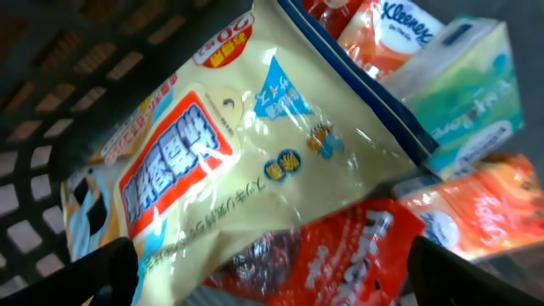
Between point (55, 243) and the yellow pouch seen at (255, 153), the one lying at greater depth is point (55, 243).
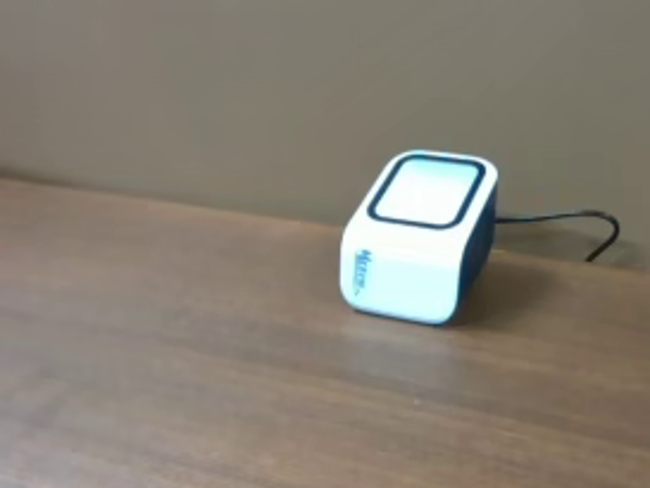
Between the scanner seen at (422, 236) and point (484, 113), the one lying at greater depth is point (484, 113).
